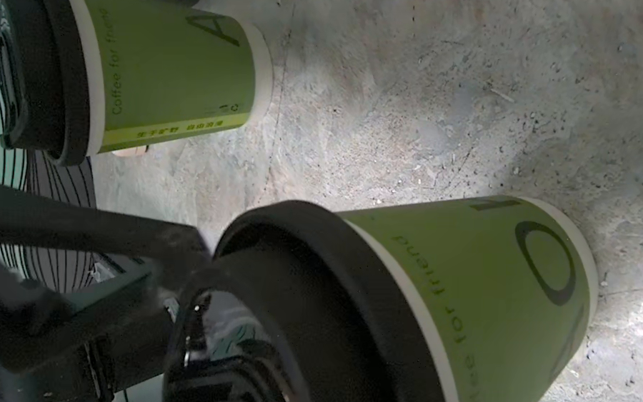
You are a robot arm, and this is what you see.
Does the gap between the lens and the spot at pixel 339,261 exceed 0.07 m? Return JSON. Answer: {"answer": true}
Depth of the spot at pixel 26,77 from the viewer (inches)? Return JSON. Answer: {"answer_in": 9.7}
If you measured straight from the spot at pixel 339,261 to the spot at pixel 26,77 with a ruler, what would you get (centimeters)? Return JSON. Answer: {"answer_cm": 20.6}
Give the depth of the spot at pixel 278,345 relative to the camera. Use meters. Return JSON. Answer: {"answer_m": 0.095}
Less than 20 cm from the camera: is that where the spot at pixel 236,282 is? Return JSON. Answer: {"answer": true}
